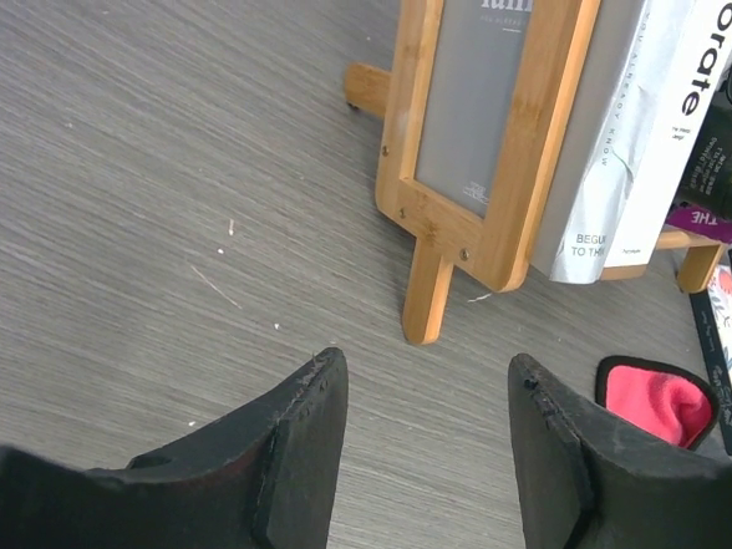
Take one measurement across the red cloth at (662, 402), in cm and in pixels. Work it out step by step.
Physical size ~ 10.1 cm
Endpoints: (607, 375), (709, 426)
Size in pixels = sqrt((709 - 607)**2 + (426 - 375)**2) = 114 px
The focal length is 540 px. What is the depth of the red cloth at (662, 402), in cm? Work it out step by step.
Depth = focal length * physical size / size in pixels = 540 * 10.1 / 114 = 47.8 cm
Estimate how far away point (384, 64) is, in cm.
43.8
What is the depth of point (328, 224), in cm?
36.5
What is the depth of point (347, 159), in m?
0.39
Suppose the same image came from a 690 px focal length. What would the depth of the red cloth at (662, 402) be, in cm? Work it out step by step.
Depth = focal length * physical size / size in pixels = 690 * 10.1 / 114 = 61.1 cm
